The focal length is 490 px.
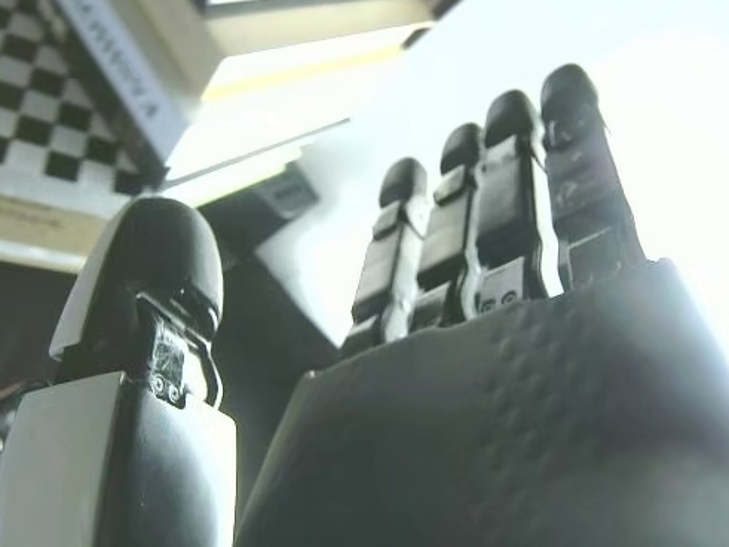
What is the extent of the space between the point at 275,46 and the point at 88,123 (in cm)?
11.4

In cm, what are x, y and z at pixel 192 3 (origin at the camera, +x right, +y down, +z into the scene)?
(-6.5, -10.2, 18.7)

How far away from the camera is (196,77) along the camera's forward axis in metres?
0.200

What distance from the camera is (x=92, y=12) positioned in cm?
21.2

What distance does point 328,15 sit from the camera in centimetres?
23.2

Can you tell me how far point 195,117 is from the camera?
0.681ft

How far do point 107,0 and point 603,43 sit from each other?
1.091 ft

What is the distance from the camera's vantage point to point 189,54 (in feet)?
0.647

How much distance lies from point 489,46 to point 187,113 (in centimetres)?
30.2

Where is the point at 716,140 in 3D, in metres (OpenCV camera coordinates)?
(0.262, -0.100, 0.346)

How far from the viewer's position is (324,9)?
231 mm

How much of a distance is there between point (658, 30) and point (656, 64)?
0.023m

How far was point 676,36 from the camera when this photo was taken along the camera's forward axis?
1.085ft

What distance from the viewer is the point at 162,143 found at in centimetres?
22.4

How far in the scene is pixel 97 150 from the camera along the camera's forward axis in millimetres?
254

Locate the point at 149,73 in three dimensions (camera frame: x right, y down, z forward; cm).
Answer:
(-8.8, -8.2, 20.6)
